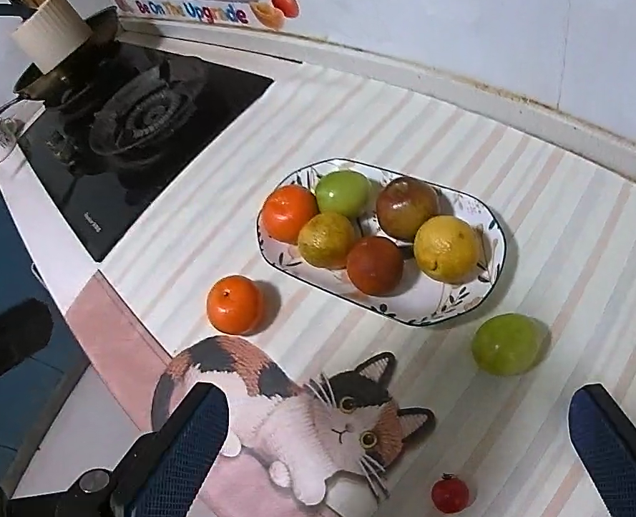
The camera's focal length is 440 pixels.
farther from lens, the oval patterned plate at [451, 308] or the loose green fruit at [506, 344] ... The oval patterned plate.
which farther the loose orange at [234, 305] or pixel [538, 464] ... The loose orange at [234, 305].
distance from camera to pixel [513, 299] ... 39.9 cm.
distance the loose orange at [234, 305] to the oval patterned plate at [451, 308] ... 21.1 cm.
